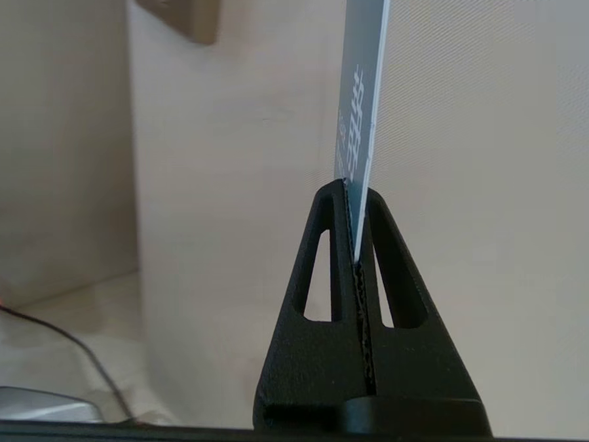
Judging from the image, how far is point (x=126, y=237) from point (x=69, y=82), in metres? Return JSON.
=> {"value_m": 0.418}
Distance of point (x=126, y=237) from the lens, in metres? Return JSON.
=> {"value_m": 1.040}
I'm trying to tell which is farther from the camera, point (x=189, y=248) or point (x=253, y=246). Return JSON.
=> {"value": "point (x=189, y=248)"}
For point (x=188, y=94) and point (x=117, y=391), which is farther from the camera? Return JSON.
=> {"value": "point (x=117, y=391)"}
